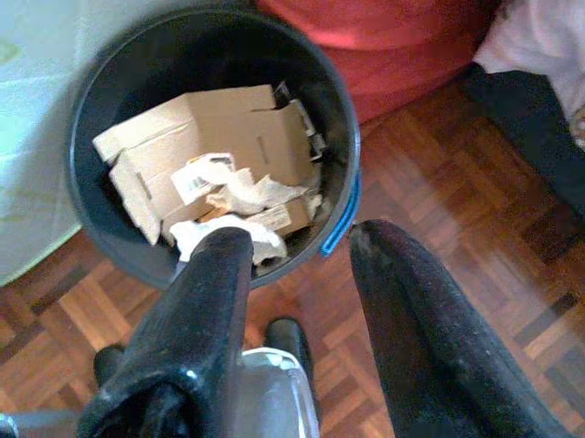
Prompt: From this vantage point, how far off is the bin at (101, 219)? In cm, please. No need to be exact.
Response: Approx. 38cm.

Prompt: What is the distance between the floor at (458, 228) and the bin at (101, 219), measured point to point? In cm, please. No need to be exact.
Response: Approx. 54cm.

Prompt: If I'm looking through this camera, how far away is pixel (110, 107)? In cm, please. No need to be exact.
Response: Approx. 41cm.

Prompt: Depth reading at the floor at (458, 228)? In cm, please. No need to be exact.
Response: Approx. 63cm.

